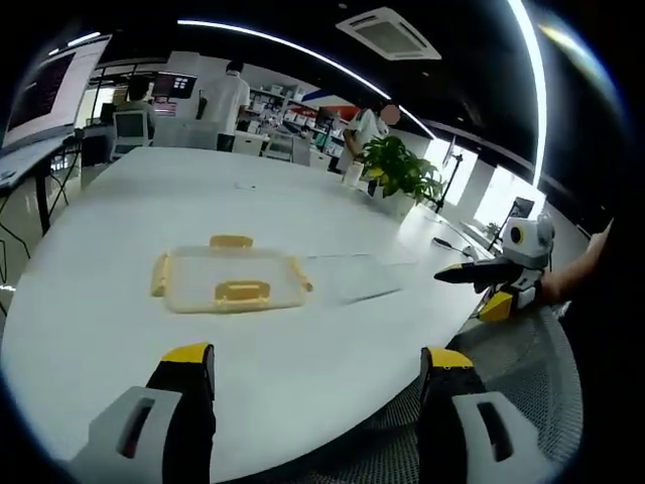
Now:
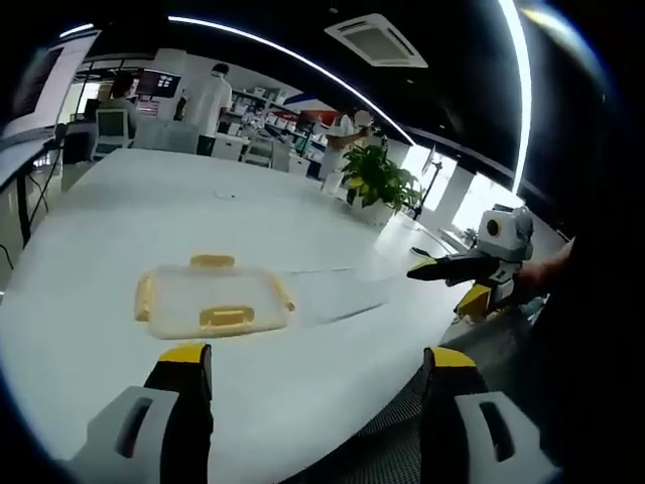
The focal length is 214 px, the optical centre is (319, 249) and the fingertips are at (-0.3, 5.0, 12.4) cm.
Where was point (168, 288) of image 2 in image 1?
[186, 267]
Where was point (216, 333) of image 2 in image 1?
[230, 308]
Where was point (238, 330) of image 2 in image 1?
[253, 306]
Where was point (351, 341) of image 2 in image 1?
[369, 323]
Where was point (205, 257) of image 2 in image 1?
[223, 237]
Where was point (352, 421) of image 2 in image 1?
[364, 407]
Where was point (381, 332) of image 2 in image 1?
[400, 316]
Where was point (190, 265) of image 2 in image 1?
[209, 245]
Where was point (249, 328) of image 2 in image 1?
[265, 304]
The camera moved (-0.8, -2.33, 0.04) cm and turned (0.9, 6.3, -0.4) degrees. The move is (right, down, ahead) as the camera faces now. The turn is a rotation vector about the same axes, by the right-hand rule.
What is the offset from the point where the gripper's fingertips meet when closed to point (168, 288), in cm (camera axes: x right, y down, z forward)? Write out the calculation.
In image 1: (186, 267)
Lens distortion: too large to triangulate
Depth by eye ≈ 21.4 cm
Right of the camera ≈ -18.7 cm
Down from the camera ≈ 4.9 cm
From the fingertips = (right, down, depth) − fingertips = (-18.7, 4.9, 21.4) − (-0.3, 5.0, 12.4) = (-18.4, -0.1, 9.0) cm
Would closing now pinch that exact spot? no
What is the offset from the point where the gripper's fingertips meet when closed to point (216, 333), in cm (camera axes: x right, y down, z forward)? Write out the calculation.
In image 1: (230, 308)
Lens distortion: too large to triangulate
Depth by eye ≈ 19.3 cm
Right of the camera ≈ -10.8 cm
Down from the camera ≈ 8.8 cm
From the fingertips = (right, down, depth) − fingertips = (-10.8, 8.8, 19.3) − (-0.3, 5.0, 12.4) = (-10.5, 3.8, 6.9) cm
Would closing now pinch that exact spot? no
